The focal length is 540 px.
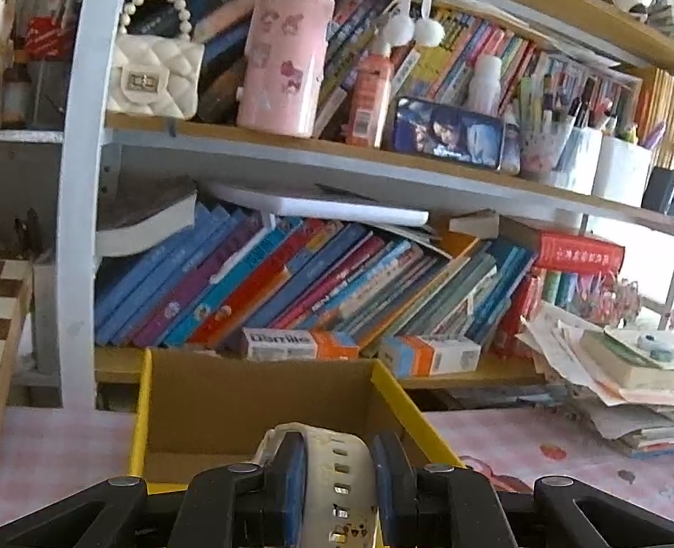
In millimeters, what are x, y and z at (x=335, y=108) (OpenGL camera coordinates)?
(-2, 210, -669)

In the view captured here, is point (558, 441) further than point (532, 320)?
No

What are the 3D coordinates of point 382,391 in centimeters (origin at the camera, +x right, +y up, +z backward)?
(4.5, -11.6, -53.0)

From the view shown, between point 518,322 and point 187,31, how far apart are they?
25.02 inches

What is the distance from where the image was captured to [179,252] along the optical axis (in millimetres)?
654

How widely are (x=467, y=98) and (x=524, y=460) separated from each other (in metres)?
0.477

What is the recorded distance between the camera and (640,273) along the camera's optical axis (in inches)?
35.95

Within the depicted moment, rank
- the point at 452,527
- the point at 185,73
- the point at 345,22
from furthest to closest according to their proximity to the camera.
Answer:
1. the point at 345,22
2. the point at 185,73
3. the point at 452,527

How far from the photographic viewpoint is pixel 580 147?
69.2cm

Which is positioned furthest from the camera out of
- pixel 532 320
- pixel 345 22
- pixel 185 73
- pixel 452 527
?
pixel 532 320

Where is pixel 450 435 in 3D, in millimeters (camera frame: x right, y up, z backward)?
(143, -204, -657)

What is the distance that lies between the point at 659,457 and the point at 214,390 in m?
0.615

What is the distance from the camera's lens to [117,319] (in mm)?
646

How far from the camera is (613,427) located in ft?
2.120

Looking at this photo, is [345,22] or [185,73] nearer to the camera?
[185,73]

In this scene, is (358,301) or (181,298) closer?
(181,298)

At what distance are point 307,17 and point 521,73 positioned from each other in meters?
0.358

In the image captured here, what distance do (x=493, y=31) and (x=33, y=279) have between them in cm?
69.0

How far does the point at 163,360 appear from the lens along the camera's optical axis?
0.497m

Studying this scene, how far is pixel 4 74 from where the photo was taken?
515 millimetres

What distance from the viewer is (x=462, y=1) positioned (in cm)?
63.8

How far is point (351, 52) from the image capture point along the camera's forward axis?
2.147 ft

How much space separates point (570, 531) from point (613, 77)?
2.950 ft
